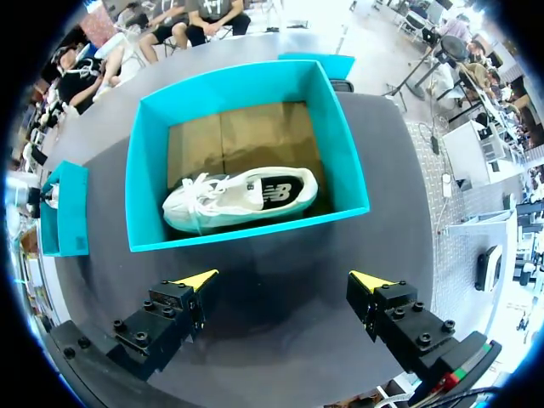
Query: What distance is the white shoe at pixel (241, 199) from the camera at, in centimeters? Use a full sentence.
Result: The white shoe at pixel (241, 199) sits 26.2 centimeters from the camera.
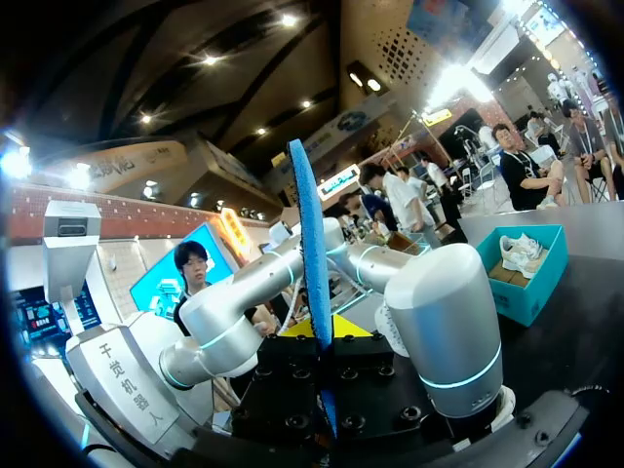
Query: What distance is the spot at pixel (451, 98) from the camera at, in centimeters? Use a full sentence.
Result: The spot at pixel (451, 98) sits 388.3 centimeters from the camera.
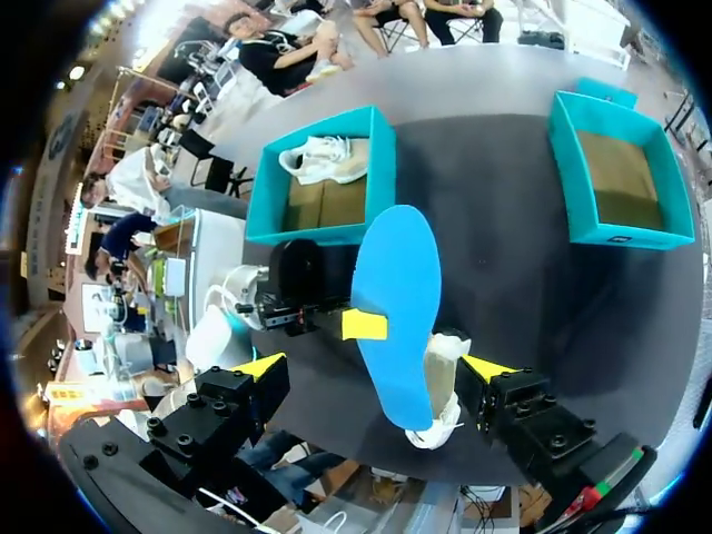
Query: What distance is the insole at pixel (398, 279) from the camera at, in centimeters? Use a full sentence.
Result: The insole at pixel (398, 279) sits 20.4 centimeters from the camera.
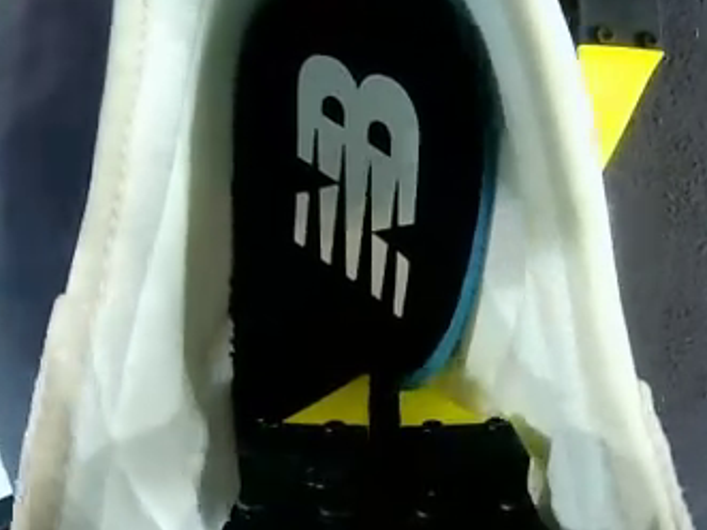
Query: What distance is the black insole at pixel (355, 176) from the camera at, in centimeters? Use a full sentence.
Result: The black insole at pixel (355, 176) sits 9.3 centimeters from the camera.
